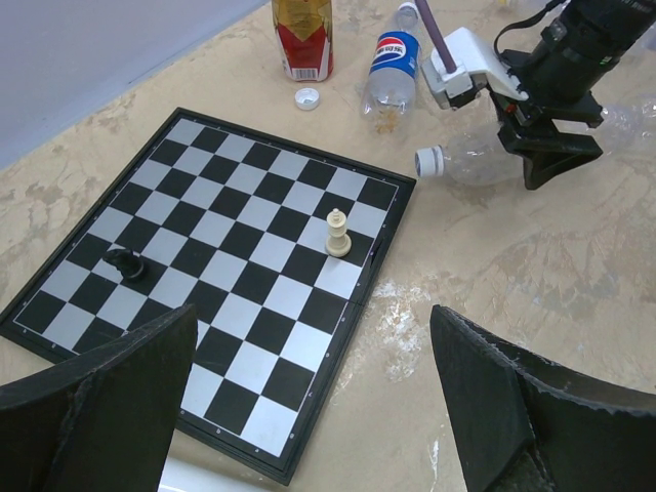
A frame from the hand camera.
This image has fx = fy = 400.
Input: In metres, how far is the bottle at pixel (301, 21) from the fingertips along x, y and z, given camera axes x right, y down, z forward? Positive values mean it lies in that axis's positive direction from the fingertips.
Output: [-0.031, -0.296, 0.324]
